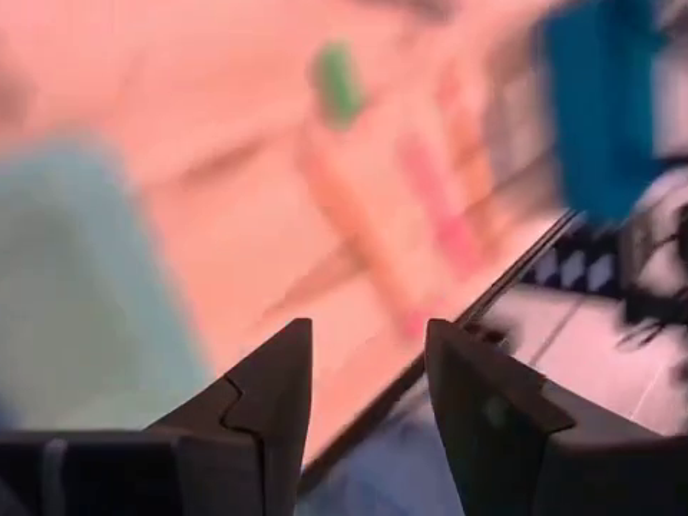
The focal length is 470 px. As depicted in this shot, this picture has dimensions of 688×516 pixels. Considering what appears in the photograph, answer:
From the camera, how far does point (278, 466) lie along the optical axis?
6.5cm

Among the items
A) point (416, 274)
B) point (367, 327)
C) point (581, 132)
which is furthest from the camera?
point (581, 132)

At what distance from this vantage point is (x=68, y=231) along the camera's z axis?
0.713ft

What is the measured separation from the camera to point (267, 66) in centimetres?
28.2

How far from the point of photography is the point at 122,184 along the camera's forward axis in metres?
0.232

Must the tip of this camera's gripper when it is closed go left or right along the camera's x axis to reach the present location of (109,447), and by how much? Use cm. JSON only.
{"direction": "left", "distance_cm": 2.5}

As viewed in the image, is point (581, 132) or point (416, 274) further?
point (581, 132)

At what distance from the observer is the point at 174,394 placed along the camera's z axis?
263mm

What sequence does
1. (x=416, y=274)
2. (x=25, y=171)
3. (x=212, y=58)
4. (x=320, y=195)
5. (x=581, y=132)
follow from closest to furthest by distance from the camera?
(x=25, y=171)
(x=212, y=58)
(x=320, y=195)
(x=416, y=274)
(x=581, y=132)

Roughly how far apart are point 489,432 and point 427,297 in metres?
0.350

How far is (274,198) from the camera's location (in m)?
0.296

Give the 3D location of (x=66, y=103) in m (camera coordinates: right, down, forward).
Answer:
(-0.129, -0.071, 0.211)

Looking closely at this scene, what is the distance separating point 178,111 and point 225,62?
1.65 inches

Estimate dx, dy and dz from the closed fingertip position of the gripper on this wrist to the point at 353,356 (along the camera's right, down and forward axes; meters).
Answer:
(-0.001, 0.056, 0.252)

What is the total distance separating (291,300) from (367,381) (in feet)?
0.358

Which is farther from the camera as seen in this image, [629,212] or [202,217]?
[629,212]

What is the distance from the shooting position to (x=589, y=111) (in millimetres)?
495

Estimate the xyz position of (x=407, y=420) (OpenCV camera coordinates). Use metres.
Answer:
(0.057, 0.147, 0.418)

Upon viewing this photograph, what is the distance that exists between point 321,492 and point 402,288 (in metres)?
0.172

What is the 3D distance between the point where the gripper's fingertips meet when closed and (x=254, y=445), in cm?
5.9

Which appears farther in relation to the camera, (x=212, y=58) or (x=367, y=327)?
(x=367, y=327)

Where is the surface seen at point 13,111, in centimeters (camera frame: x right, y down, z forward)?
(-14.4, -6.4, 19.8)

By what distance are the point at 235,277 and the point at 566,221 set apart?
489 mm

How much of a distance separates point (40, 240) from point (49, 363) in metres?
0.059

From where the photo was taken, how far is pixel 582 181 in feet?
1.771

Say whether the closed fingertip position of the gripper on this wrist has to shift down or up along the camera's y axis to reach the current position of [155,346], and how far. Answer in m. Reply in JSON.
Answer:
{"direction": "down", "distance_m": 0.028}

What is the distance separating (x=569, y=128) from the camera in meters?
0.519
